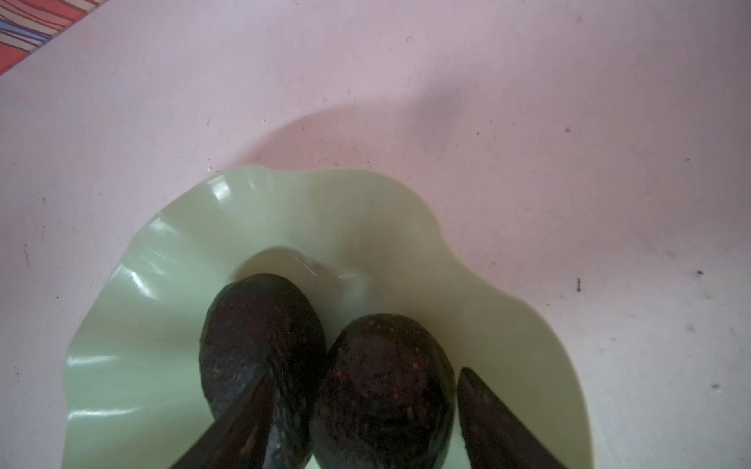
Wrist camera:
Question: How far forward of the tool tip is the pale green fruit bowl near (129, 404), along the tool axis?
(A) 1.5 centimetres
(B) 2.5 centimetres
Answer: (B)

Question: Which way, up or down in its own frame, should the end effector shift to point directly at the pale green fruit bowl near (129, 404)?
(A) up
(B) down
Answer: (B)

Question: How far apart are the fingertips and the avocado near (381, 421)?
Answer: 1.4 centimetres

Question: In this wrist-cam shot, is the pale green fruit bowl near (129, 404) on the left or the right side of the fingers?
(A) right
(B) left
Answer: (B)

